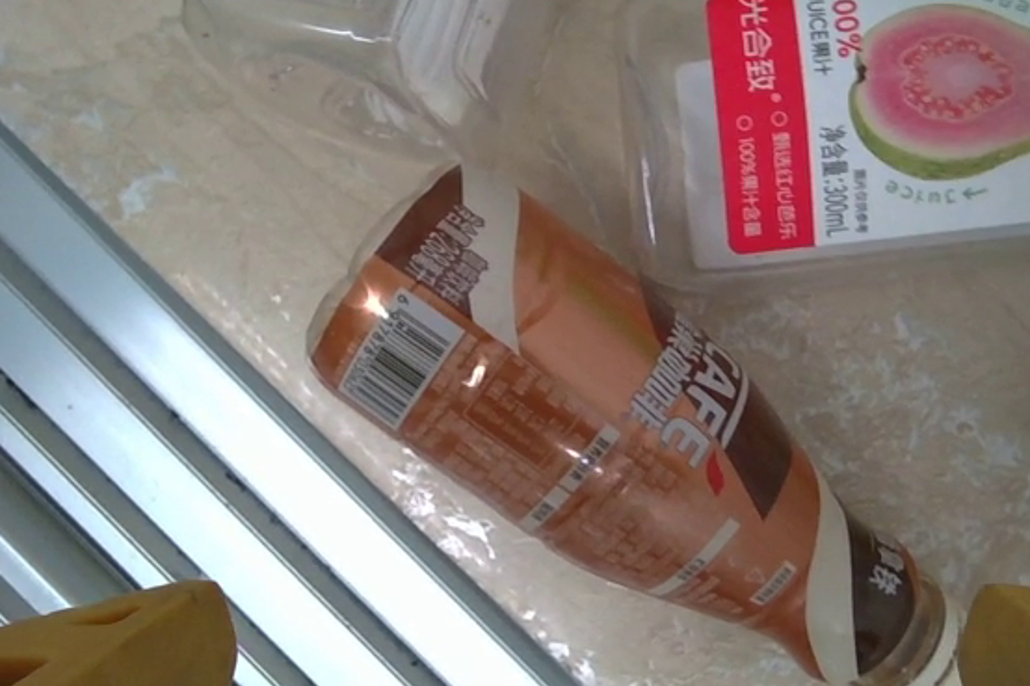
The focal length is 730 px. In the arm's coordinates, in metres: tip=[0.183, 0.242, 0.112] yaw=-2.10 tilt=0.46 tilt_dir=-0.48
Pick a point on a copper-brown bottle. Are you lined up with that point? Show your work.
Copper-brown bottle: at (595, 471)
Going straight down, the gripper lands at: (604, 529)
Offset right in the picture ~ -0.002 m
Offset up in the picture ~ 0.012 m
Picture right, in the arm's axes = (cos(yaw), sin(yaw)) = (cos(-2.10), sin(-2.10)) = (-0.505, -0.863)
Picture up, in the arm's axes = (-sin(yaw), cos(yaw)) = (0.863, -0.505)
Move = offset right * picture right + offset up * picture up = -0.002 * (-0.505, -0.863) + 0.012 * (0.863, -0.505) = (0.011, -0.004) m
Target = tip + move = (0.183, 0.242) + (0.011, -0.004) = (0.194, 0.238) m
Distance to move = sqrt(0.011**2 + (-0.004)**2) = 0.012 m
Lined up (within 0.02 m)? 0.012 < 0.02, so yes
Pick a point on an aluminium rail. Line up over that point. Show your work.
Aluminium rail: at (281, 471)
Going straight down, the gripper lands at: (604, 529)
Offset right in the picture ~ -0.090 m
Offset up in the picture ~ 0.001 m
Picture right, in the arm's axes = (cos(yaw), sin(yaw)) = (cos(-2.10), sin(-2.10)) = (-0.505, -0.863)
Picture up, in the arm's axes = (-sin(yaw), cos(yaw)) = (0.863, -0.505)
Move = offset right * picture right + offset up * picture up = -0.090 * (-0.505, -0.863) + 0.001 * (0.863, -0.505) = (0.046, 0.077) m
Target = tip + move = (0.183, 0.242) + (0.046, 0.077) = (0.229, 0.319) m
Distance to move = sqrt(0.046**2 + 0.077**2) = 0.090 m
Lined up before the move (within 0.02 m)? 0.090 >= 0.02, so no
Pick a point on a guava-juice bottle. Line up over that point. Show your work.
Guava-juice bottle: at (911, 101)
Going straight down, the gripper lands at: (604, 529)
Offset right in the picture ~ 0.060 m
Offset up in the picture ~ 0.082 m
Picture right, in the arm's axes = (cos(yaw), sin(yaw)) = (cos(-2.10), sin(-2.10)) = (-0.505, -0.863)
Picture up, in the arm's axes = (-sin(yaw), cos(yaw)) = (0.863, -0.505)
Move = offset right * picture right + offset up * picture up = 0.060 * (-0.505, -0.863) + 0.082 * (0.863, -0.505) = (0.040, -0.093) m
Target = tip + move = (0.183, 0.242) + (0.040, -0.093) = (0.223, 0.149) m
Distance to move = sqrt(0.040**2 + (-0.093)**2) = 0.101 m
Lined up before the move (within 0.02 m)? 0.101 >= 0.02, so no
